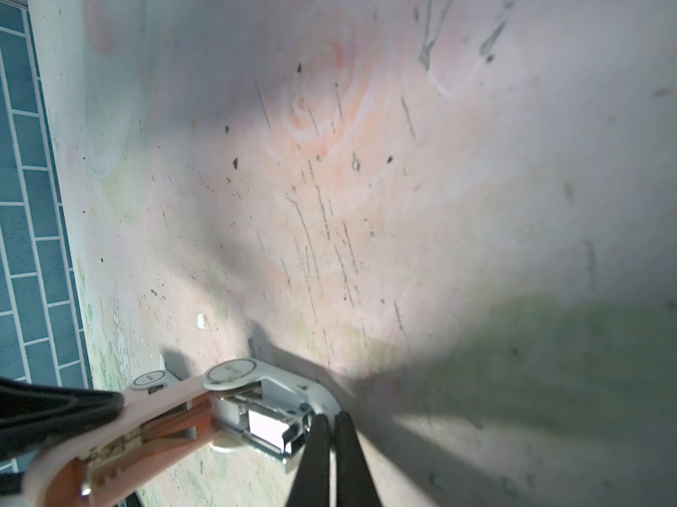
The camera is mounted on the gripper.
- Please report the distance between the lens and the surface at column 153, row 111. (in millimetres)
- 180 millimetres.
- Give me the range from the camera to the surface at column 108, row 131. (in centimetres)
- 25.3 centimetres.
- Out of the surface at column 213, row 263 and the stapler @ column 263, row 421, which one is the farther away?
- The surface at column 213, row 263.
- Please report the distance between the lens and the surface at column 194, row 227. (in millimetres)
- 161 millimetres.
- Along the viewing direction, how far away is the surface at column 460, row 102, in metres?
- 0.066 metres.
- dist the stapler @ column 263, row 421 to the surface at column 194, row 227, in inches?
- 4.2 inches.
